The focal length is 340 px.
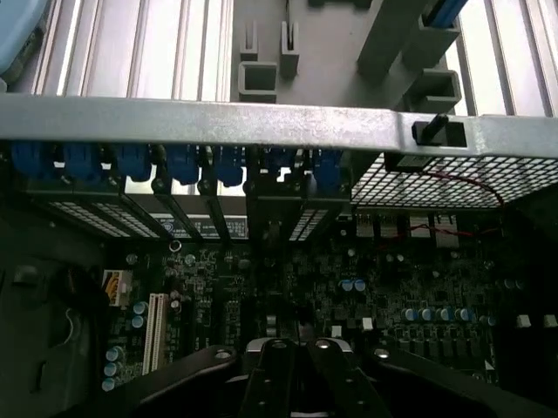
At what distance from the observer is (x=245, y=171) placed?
0.154 m

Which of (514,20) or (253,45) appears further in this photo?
(514,20)

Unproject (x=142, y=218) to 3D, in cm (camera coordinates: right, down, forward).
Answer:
(-7.6, 0.3, 19.3)

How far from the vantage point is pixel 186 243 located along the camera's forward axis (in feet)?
0.838

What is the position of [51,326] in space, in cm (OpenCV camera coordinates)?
(-12.2, 6.1, 18.3)

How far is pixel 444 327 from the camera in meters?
0.249

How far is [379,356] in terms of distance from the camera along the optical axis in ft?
0.330

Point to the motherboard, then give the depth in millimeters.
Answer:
(392,288), 255 millimeters

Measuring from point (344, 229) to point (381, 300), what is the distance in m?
0.058

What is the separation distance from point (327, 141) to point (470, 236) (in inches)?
8.21

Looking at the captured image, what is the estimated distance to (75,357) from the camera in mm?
206

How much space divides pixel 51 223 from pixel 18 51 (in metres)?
0.205

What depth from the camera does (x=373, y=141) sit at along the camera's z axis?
118mm

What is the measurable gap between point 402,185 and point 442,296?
4.35 inches

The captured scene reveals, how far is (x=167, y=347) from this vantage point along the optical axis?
233mm

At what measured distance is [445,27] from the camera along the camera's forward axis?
295 mm

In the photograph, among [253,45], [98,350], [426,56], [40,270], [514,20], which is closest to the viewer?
[40,270]

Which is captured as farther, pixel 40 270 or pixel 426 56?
pixel 426 56
